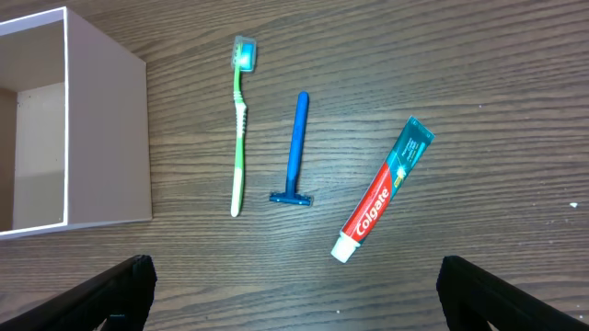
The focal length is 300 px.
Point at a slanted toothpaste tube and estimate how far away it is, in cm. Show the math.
Position in the image: (416, 137)
Opposite edges: (340, 260), (422, 126)
Size in the image = sqrt((422 - 340)**2 + (260 - 126)**2) = 157 px
Physical size ~ 14.4 cm
Depth = focal length * physical size / size in the image = 300 * 14.4 / 157 = 27.5 cm
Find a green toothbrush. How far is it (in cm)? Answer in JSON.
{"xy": [244, 46], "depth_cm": 32.0}
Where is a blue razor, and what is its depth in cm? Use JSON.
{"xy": [289, 197], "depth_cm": 29.0}
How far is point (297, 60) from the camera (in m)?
0.32
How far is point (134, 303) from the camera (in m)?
0.09
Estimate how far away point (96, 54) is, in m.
0.28
